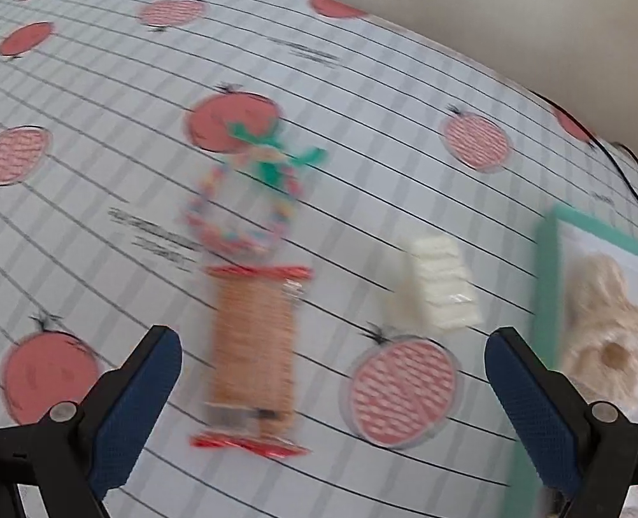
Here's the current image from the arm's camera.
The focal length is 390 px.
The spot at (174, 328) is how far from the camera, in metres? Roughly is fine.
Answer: That's 0.20 metres.
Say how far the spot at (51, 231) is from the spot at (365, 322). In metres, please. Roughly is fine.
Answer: Roughly 0.21 metres.
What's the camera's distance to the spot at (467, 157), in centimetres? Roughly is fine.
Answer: Looks like 29 centimetres.
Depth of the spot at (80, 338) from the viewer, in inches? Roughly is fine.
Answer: Around 7 inches.
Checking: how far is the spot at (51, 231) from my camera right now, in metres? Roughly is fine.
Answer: Roughly 0.21 metres.
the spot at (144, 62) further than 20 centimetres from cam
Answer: yes
